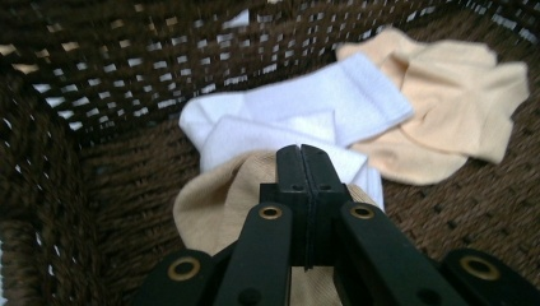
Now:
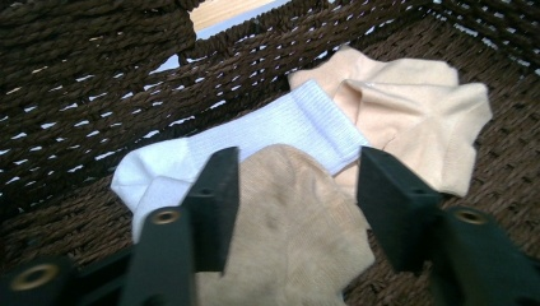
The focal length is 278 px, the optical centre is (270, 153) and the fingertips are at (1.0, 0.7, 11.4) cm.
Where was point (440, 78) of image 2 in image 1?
[480, 59]
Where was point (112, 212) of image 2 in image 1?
[174, 151]
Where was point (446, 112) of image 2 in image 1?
[486, 88]
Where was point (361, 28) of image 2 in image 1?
[403, 14]
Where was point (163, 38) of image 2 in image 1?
out of view
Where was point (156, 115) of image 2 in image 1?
[219, 68]
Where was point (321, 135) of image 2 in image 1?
[367, 100]
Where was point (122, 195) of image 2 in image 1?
[190, 132]
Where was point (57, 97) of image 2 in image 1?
[148, 34]
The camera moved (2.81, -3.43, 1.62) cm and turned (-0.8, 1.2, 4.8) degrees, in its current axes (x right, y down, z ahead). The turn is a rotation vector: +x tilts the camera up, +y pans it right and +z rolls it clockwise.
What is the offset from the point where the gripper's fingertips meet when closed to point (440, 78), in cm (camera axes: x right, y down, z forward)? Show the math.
Same point in image 1: (480, 59)
Lens distortion: small
Without the rotation = (480, 59) rotated by (0.8, -1.2, -4.8) degrees = (463, 39)
Disparity in y = 39 − 78 = -39 px
Pixels from centre = 39 − 153 = -114 px
Depth = (focal length × move down − pixels from centre × move ahead) ÷ disparity = (278 × (-3.43) − (-114) × 1.62) ÷ (-39) = (-953.54 − (-184.68)) ÷ (-39) = -768.86 ÷ (-39) = 19.7 cm
Right of the camera ≈ 12.2 cm
Down from the camera ≈ -5.4 cm
From the fingertips = (right, down, depth) − fingertips = (12.2, -5.4, 19.7) − (1.0, 0.7, 11.4) = (11.2, -6.1, 8.3) cm
Between the fingers? no
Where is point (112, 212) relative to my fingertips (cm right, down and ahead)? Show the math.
Same point in image 1: (174, 151)
Lens distortion: small
Without the rotation = (174, 151) rotated by (0.8, -1.2, -4.8) degrees = (167, 155)
Disparity in y = 155 − 212 = -57 px
Pixels from centre = 155 − 153 = 2 px
Depth = (focal length × move down − pixels from centre × move ahead) ÷ disparity = (278 × (-3.43) − 2 × 1.62) ÷ (-57) = (-953.54 − 3.24) ÷ (-57) = -956.78 ÷ (-57) = 16.8 cm
Right of the camera = (x − centre x) × depth ÷ focal length = (112 − 270) × 16.8 ÷ 278 = -9.5 cm
Down from the camera = (y − centre y) × depth ÷ focal length = (212 − 153) × 16.8 ÷ 278 = 3.6 cm
From the fingertips = (right, down, depth) − fingertips = (-9.5, 3.6, 16.8) − (1.0, 0.7, 11.4) = (-10.5, 2.9, 5.4) cm
Between the fingers? no
